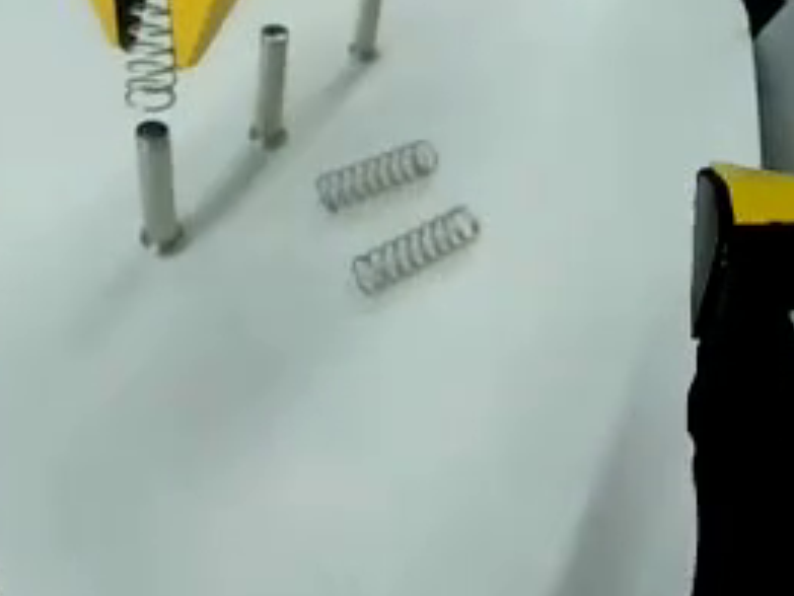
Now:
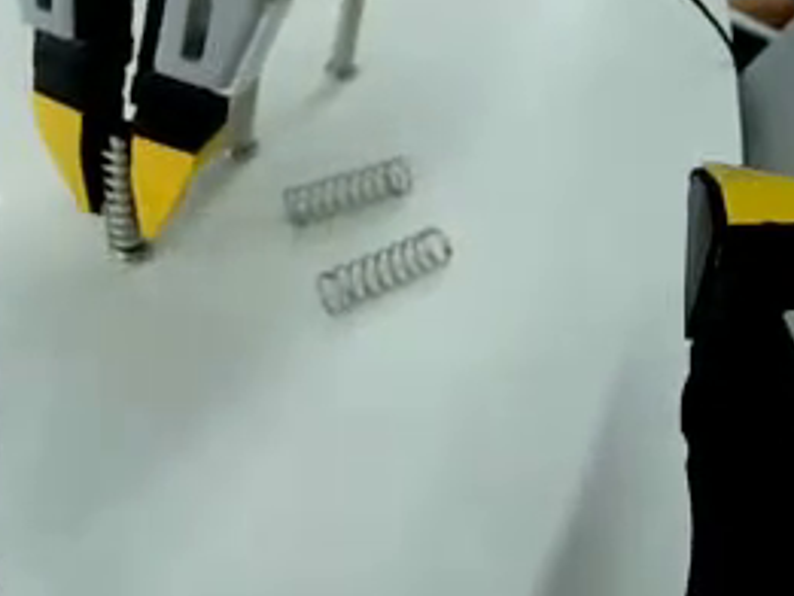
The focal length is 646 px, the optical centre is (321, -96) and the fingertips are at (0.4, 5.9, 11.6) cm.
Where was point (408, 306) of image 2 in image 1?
[438, 286]
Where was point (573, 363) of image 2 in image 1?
[597, 336]
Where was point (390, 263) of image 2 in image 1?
[421, 242]
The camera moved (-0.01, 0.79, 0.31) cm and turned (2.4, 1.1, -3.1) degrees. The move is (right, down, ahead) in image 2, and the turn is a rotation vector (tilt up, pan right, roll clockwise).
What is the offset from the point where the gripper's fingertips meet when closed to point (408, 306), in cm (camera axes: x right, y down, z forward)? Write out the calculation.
Match in image 1: (438, 286)
Lens distortion: too large to triangulate
Depth ≈ 19.7 cm
Right of the camera ≈ 3.1 cm
Down from the camera ≈ 14.4 cm
From the fingertips = (right, down, depth) − fingertips = (3.1, 14.4, 19.7) − (0.4, 5.9, 11.6) = (2.7, 8.5, 8.1) cm
Between the fingers? no
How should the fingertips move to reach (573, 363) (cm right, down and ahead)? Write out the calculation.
Match in image 1: (597, 336)
Lens distortion: too large to triangulate
Depth ≈ 17.2 cm
Right of the camera ≈ 8.9 cm
Down from the camera ≈ 16.2 cm
From the fingertips = (right, down, depth) − fingertips = (8.9, 16.2, 17.2) − (0.4, 5.9, 11.6) = (8.5, 10.3, 5.6) cm
Between the fingers? no
